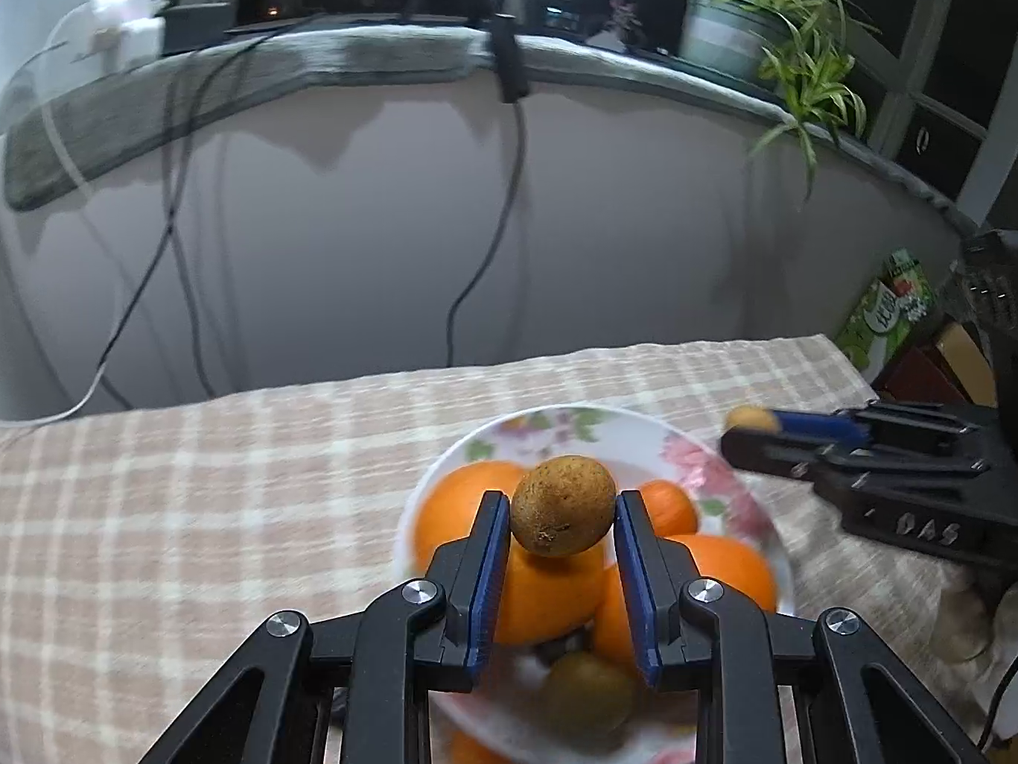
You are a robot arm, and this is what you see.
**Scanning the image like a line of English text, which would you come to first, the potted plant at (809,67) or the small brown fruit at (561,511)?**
the small brown fruit

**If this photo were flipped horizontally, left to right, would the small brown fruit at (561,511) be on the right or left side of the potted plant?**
right

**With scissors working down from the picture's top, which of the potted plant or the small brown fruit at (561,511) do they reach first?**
the potted plant

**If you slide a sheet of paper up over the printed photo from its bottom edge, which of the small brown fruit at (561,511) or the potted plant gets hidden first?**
the small brown fruit

